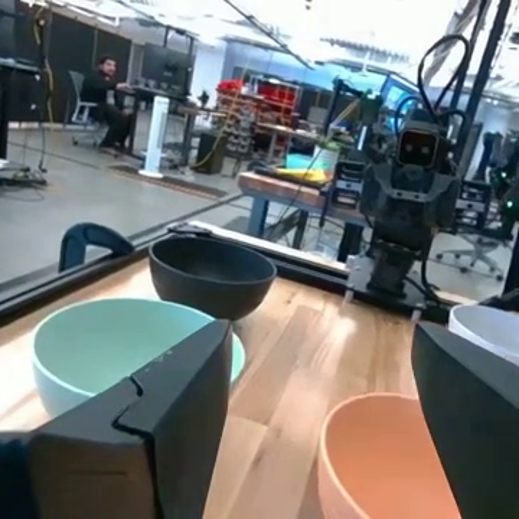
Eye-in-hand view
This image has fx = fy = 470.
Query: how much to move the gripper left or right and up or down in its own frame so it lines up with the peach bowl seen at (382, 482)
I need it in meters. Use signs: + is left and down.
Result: -0.057, 0.206
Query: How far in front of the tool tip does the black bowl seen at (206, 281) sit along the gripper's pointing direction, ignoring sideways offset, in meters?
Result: 0.353
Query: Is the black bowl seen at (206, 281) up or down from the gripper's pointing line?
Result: down
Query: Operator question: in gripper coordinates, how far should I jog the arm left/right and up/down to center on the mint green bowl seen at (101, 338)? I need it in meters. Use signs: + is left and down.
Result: 0.166, 0.134
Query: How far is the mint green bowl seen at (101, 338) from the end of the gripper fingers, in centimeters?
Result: 32.5
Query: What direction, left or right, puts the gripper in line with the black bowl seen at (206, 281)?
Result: left
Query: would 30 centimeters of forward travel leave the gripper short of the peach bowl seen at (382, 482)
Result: no
